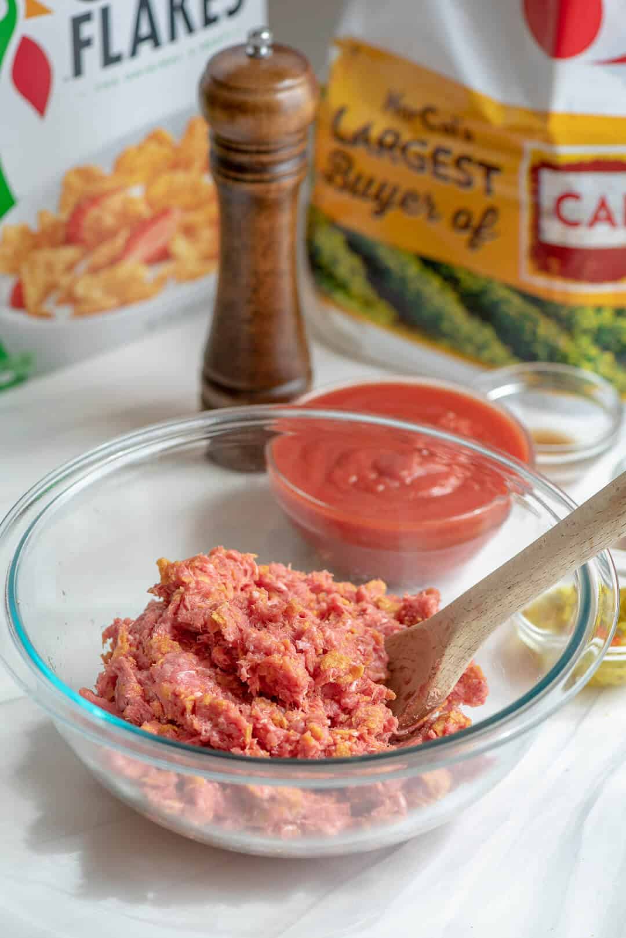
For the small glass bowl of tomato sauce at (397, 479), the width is 11.3 centimeters.
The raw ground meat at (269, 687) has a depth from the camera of 69.5 centimeters.
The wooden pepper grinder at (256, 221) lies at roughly 85.6 centimeters from the camera.
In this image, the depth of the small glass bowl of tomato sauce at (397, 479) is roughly 81.4 centimeters.
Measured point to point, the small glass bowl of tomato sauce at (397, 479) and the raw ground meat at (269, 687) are 15.1 centimeters apart.
